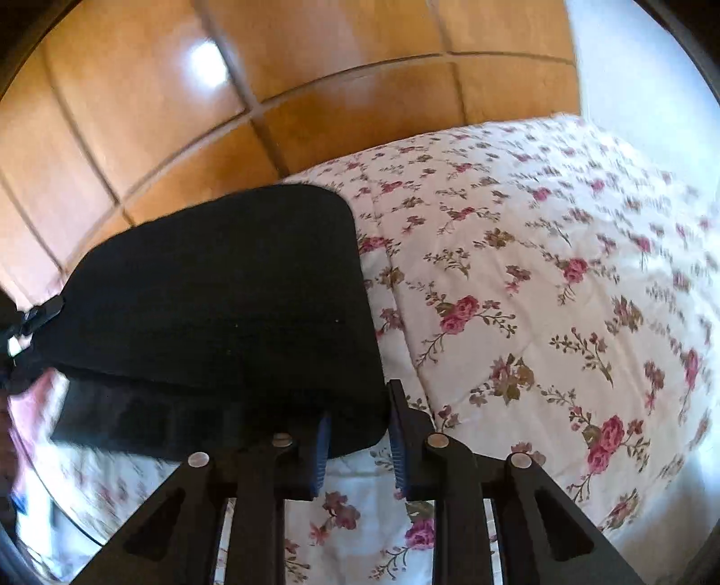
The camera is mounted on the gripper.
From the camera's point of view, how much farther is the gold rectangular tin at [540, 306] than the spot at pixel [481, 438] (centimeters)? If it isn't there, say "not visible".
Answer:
not visible
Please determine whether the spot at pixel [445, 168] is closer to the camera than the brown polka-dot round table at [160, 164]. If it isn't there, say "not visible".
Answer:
not visible
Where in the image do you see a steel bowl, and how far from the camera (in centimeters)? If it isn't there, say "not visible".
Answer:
not visible
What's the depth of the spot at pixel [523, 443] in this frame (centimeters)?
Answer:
Approx. 10.3 cm.
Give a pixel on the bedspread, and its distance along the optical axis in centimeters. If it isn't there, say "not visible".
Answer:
[540, 293], 15.2 cm
